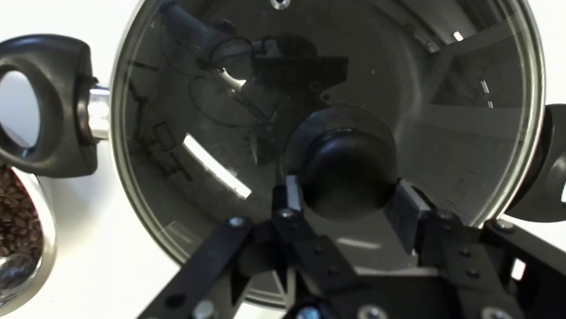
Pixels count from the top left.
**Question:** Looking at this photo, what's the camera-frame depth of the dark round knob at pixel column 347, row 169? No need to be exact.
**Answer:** That's 15 cm.

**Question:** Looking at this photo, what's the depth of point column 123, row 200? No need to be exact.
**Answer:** That's 30 cm.

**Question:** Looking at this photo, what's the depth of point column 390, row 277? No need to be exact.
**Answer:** That's 10 cm.

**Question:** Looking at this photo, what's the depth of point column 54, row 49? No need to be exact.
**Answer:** That's 16 cm.

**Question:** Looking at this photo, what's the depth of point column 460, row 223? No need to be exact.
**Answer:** That's 12 cm.

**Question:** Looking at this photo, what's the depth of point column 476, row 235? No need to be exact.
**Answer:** That's 12 cm.

